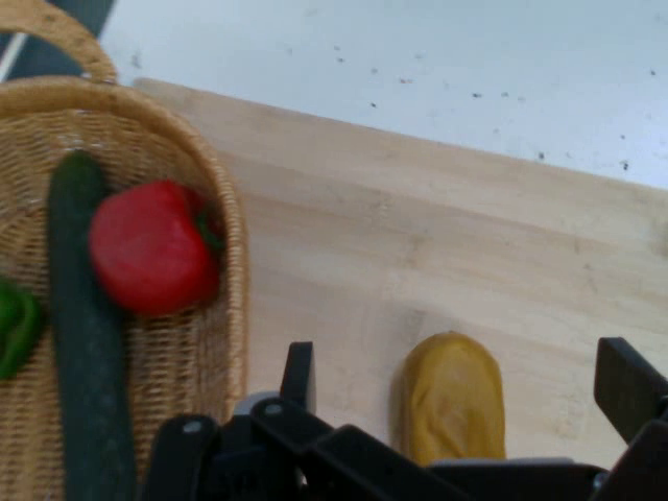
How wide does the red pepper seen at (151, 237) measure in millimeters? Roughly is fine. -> Probably around 64 mm.
